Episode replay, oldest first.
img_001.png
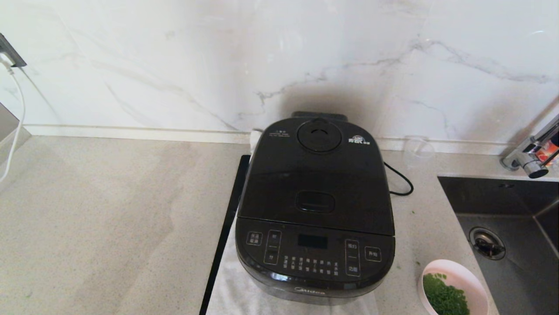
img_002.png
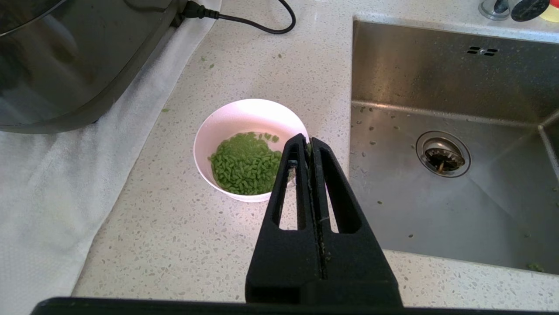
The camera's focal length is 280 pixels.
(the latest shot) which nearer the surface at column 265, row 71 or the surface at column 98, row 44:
The surface at column 98, row 44
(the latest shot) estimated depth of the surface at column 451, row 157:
54.6 centimeters
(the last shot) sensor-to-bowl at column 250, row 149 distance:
31.9 centimeters
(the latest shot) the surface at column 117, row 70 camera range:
28.7 centimeters
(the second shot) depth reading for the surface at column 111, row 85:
28.2 centimeters
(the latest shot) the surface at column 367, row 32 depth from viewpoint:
48.1 centimeters
